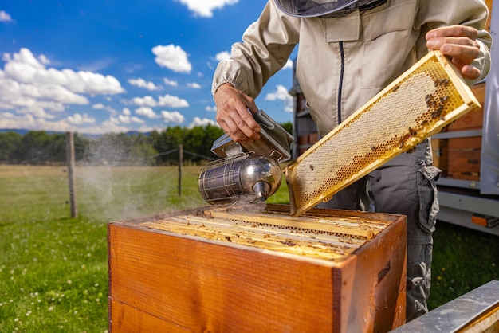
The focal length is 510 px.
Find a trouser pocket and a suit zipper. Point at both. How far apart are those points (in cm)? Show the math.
Trouser pocket: at (428, 197), depth ≈ 148.6 cm
Suit zipper: at (340, 80), depth ≈ 154.1 cm
Difference across the image ≈ 43.0 cm
Depth difference = 154.1 - 148.6 = 5.5 cm
Straight-line distance = sqrt(difference across the image^2 + depth difference^2) = sqrt(43.0^2 + 5.5^2) = 43.4 cm
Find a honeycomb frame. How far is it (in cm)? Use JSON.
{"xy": [380, 131], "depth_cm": 119.8}
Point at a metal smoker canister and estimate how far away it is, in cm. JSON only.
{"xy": [240, 178], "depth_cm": 133.3}
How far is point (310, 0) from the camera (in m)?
1.46
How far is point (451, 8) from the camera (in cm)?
141.1
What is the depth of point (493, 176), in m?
2.31
